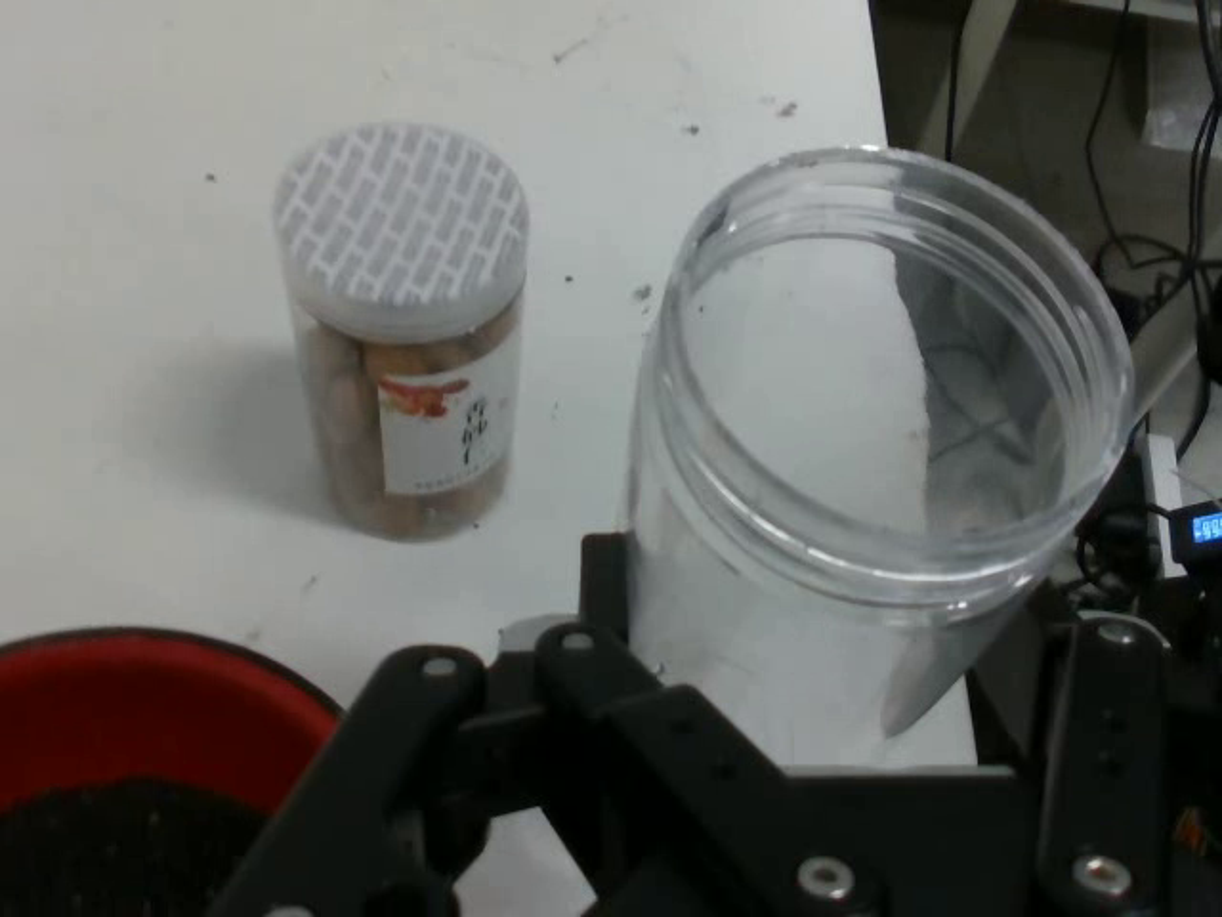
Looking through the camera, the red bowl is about 291 millimetres away.
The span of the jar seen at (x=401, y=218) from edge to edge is 58 millimetres.
